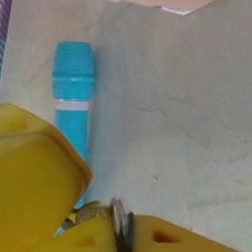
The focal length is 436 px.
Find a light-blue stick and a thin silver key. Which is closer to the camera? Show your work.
Light-blue stick: at (72, 93), depth ≈ 44.0 cm
Thin silver key: at (120, 222), depth ≈ 8.5 cm
Depths: 8.5 < 44.0
Closer to the camera: thin silver key
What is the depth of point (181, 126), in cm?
35.9
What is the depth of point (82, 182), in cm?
9.4
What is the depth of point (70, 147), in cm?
9.3
